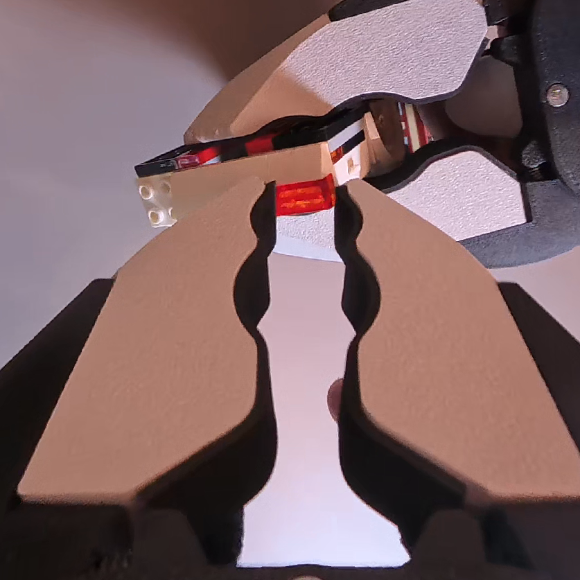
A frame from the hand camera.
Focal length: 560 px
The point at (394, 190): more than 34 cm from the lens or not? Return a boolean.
false
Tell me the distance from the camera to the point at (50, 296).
about 24.6 cm
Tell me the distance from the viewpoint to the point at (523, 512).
about 6.4 cm
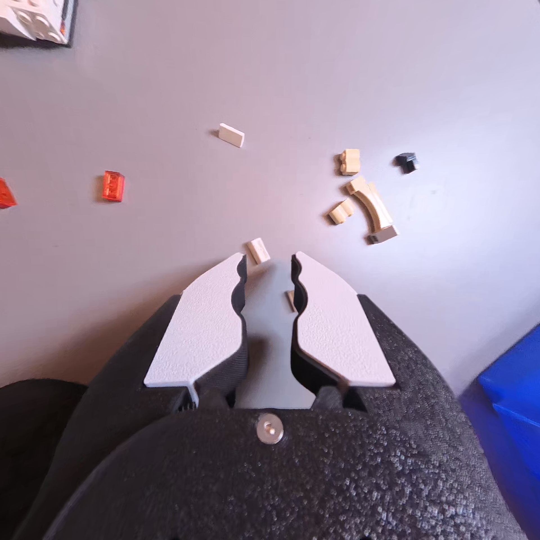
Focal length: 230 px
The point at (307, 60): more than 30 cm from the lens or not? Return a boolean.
false
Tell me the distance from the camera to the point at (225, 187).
about 15.3 cm
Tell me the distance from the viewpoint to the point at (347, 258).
about 16.6 cm
